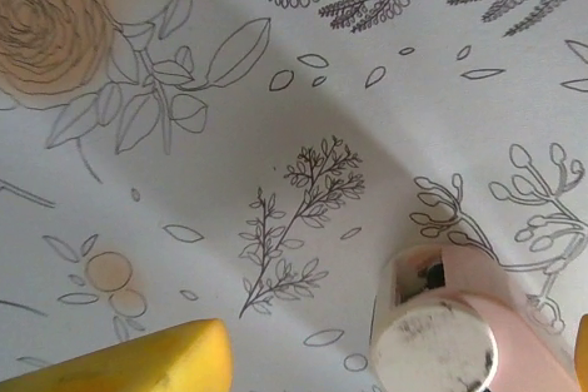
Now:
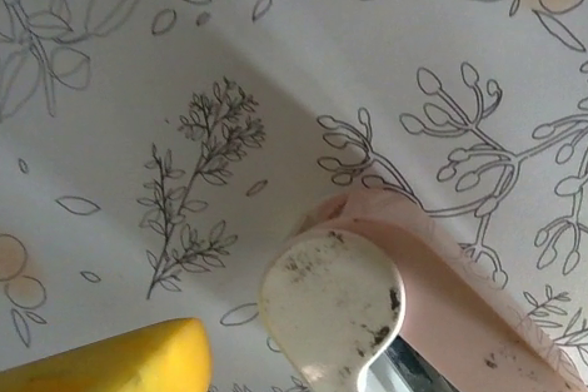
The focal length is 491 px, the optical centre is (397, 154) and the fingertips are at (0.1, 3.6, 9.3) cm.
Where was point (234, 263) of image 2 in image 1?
[322, 294]
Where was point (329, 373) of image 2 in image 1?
out of view
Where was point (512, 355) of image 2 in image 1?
out of view
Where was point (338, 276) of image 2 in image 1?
[443, 338]
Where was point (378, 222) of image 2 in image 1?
[481, 295]
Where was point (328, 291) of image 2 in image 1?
[433, 349]
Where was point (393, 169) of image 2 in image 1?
[477, 228]
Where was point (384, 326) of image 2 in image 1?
[477, 380]
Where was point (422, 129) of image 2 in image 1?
[508, 196]
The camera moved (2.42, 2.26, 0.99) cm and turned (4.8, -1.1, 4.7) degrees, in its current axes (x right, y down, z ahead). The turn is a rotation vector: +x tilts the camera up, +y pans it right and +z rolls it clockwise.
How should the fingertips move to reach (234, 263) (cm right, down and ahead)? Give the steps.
In image 1: (322, 294)
Lens distortion: small
Without the rotation = (322, 294) rotated by (-4.8, 1.1, -4.7) degrees = (343, 345)
Parallax in x = 343 − 234 = 109 px
Pixels from centre = 343 − 397 = -54 px
Depth = (focal length × move right − pixels from centre × move ahead) / parallax = (491 × 2.42 − (-54) × 0.99) / 109 = (1188.22 − (-53.46)) / 109 = 1241.68 / 109 = 11.4 cm
Right of the camera = (x − centre x) × depth / focal length = (234 − 397) × 11.4 / 491 = -3.8 cm
Down from the camera = (y − centre y) × depth / focal length = (263 − 154) × 11.4 / 491 = 2.5 cm
Offset = (right, down, depth) − fingertips = (-3.8, 2.5, 11.4) − (0.1, 3.6, 9.3) = (-3.9, -1.1, 2.1) cm
Would the fingertips close on that exact spot? no
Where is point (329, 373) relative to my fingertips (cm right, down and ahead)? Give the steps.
In image 1: out of view, so can't triangulate
Depth by eye ≈ 8.7 cm
Right of the camera = (x − centre x) × depth / focal length = (329 − 397) × 8.7 / 491 = -1.2 cm
Down from the camera = (y − centre y) × depth / focal length = (373 − 154) × 8.7 / 491 = 3.9 cm
Offset = (right, down, depth) − fingertips = (-1.2, 3.9, 8.7) − (0.1, 3.6, 9.3) = (-1.3, 0.3, -0.6) cm
Would the fingertips close on that exact spot? yes
